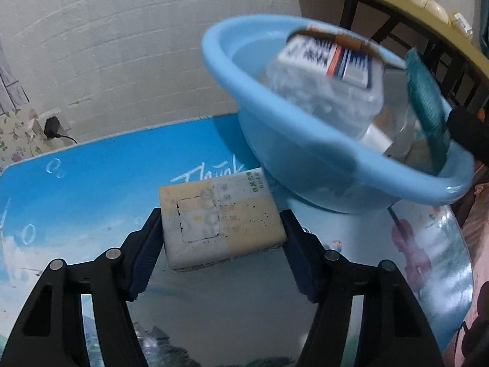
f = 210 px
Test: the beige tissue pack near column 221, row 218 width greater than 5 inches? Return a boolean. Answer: false
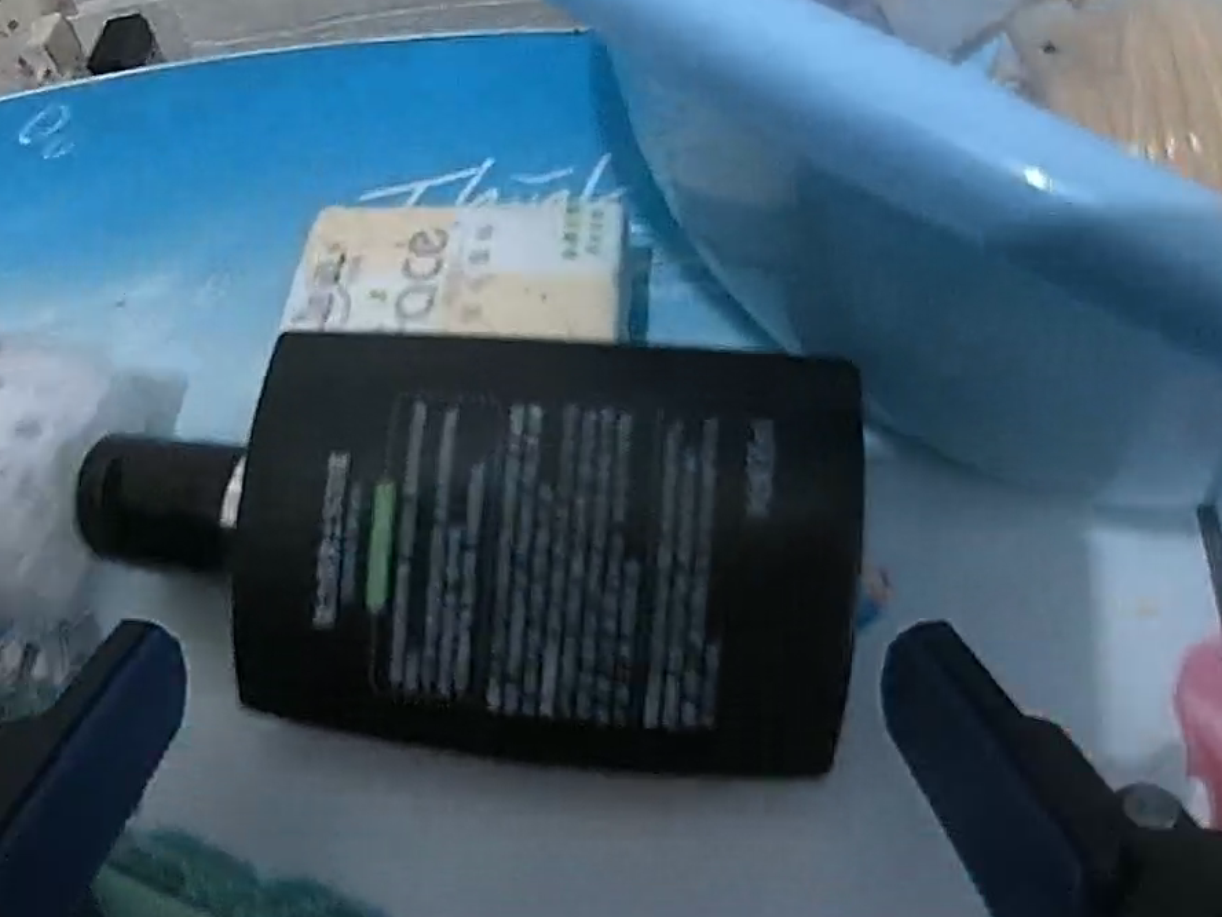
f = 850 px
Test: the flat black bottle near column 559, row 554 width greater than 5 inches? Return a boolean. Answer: false
